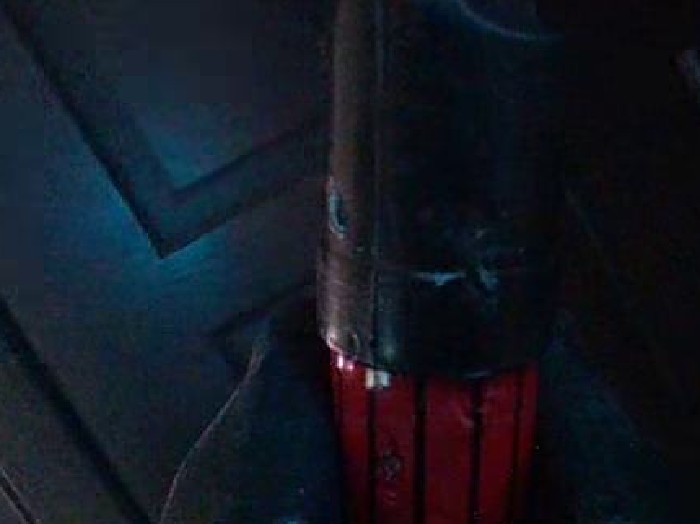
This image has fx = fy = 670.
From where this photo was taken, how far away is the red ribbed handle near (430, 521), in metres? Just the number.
0.063

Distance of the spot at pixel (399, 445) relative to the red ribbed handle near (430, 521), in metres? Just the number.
0.008

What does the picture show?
A dim close-up of a dark, scuffed cylindrical object joined to a striped section, in front of a dark surface with angular grooves or panel lines.

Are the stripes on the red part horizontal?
No, the dark stripes on it run vertically.

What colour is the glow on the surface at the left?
It is blue.

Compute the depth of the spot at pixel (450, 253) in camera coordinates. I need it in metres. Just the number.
0.058

